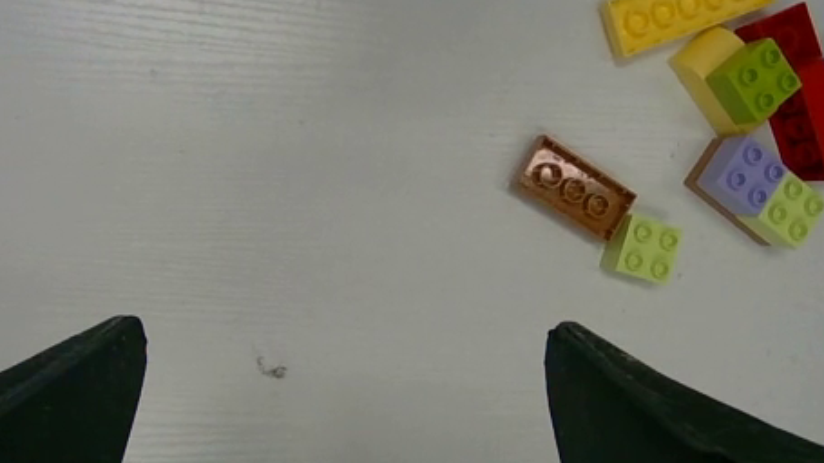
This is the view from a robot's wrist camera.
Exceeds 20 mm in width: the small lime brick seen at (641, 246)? Yes.
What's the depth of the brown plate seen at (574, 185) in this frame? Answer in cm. Its depth is about 37.8 cm.
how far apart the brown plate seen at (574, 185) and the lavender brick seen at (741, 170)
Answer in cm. Roughly 8.4 cm in a straight line.
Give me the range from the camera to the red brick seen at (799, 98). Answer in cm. That's 37.3 cm.
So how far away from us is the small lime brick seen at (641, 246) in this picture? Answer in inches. 14.8 in or so.
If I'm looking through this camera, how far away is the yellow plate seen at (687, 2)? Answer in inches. 14.9 in from the camera.
